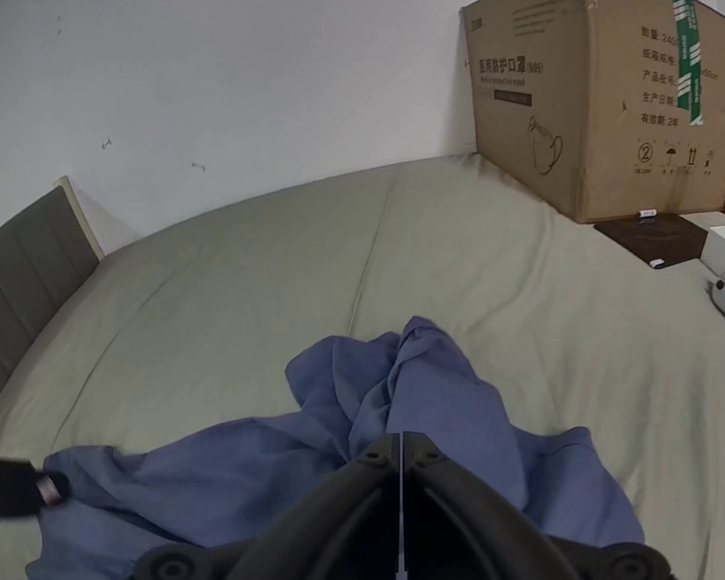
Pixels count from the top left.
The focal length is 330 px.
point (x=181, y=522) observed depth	8.5 in
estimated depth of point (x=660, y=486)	6.1 in
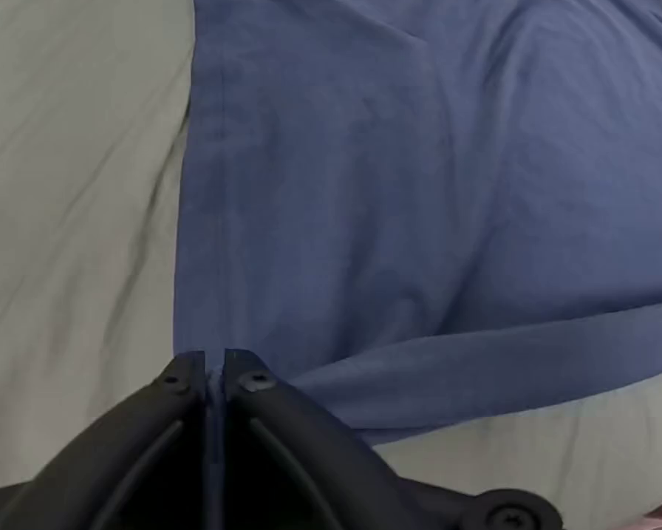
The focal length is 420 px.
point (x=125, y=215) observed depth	7.0 in
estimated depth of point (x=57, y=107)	7.8 in
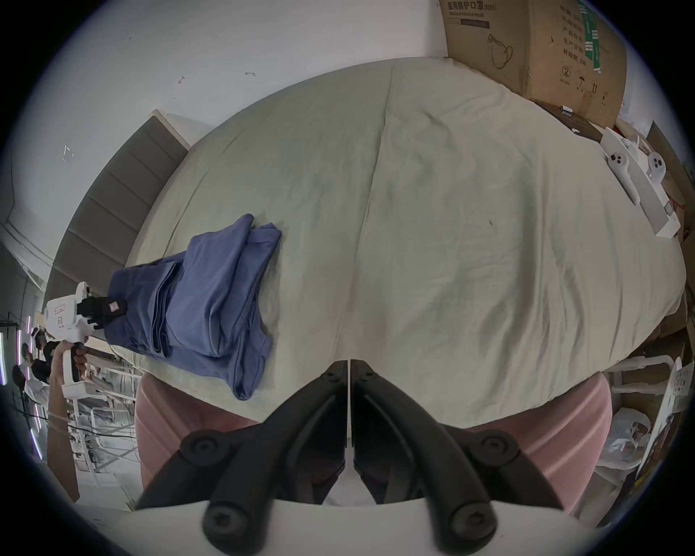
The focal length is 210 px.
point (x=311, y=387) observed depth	3.0 in
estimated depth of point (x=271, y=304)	8.3 in
